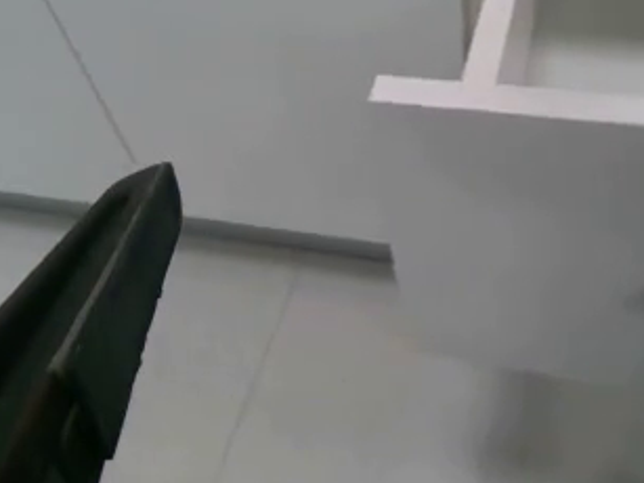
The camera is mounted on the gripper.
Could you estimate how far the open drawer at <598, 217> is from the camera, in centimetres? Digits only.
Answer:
30.7
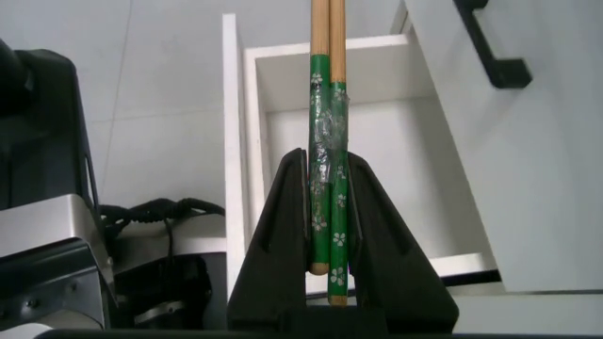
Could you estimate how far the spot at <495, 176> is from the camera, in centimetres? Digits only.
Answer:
26.2
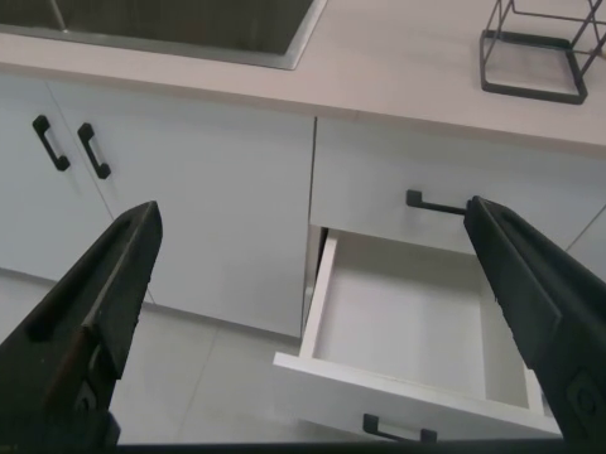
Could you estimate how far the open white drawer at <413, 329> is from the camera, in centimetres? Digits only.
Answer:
78.8
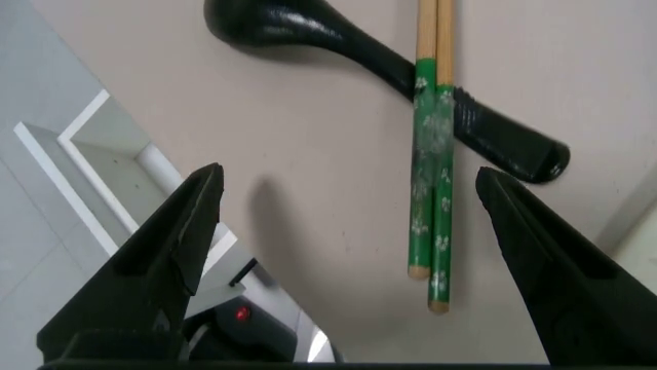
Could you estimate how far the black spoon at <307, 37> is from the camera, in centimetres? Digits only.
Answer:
15.4
